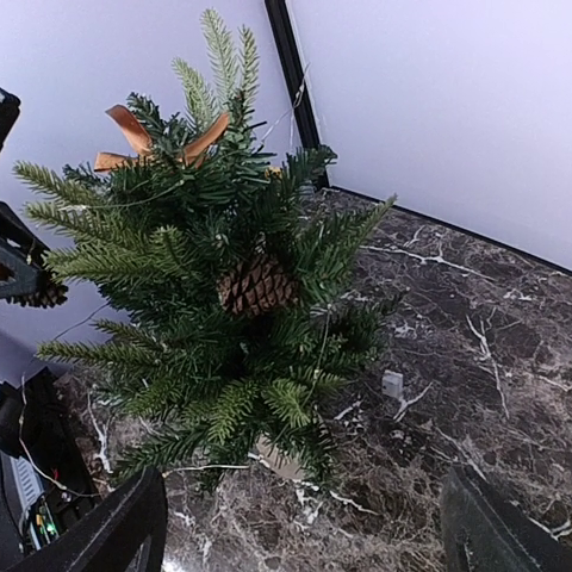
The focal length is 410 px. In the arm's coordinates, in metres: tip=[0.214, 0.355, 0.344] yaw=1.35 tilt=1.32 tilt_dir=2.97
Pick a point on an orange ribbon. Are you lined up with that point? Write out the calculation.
Orange ribbon: pixel (126, 123)
Where the gripper would land, going straight down: below the picture
Offset right in the picture ≈ -0.094 m
Offset up in the picture ≈ 0.187 m
Picture right, in the arm's axes = (cos(yaw), sin(yaw)) = (cos(1.35), sin(1.35)) = (0.219, 0.976)
Picture up, in the arm's axes = (-sin(yaw), cos(yaw)) = (-0.976, 0.219)
Move = offset right × picture right + offset up × picture up = -0.094 × (0.219, 0.976) + 0.187 × (-0.976, 0.219) = (-0.203, -0.051) m
Goal = tip + move = (0.214, 0.355) + (-0.203, -0.051) = (0.011, 0.304) m
Distance to move = √((-0.203)² + (-0.051)²) = 0.209 m
Lined up (within 0.02 m)? 0.209 ≥ 0.02, so no
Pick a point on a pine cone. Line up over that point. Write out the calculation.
Pine cone: pixel (254, 286)
Where the gripper would land, going straight down: below the picture
Offset right in the picture ≈ -0.034 m
Offset up in the picture ≈ 0.130 m
Picture right, in the arm's axes = (cos(yaw), sin(yaw)) = (cos(1.35), sin(1.35)) = (0.219, 0.976)
Picture up, in the arm's axes = (-sin(yaw), cos(yaw)) = (-0.976, 0.219)
Move = offset right × picture right + offset up × picture up = -0.034 × (0.219, 0.976) + 0.130 × (-0.976, 0.219) = (-0.134, -0.005) m
Goal = tip + move = (0.214, 0.355) + (-0.134, -0.005) = (0.080, 0.350) m
Distance to move = √((-0.134)² + (-0.005)²) = 0.134 m
Lined up to begin with (within 0.02 m)? 0.134 ≥ 0.02, so no
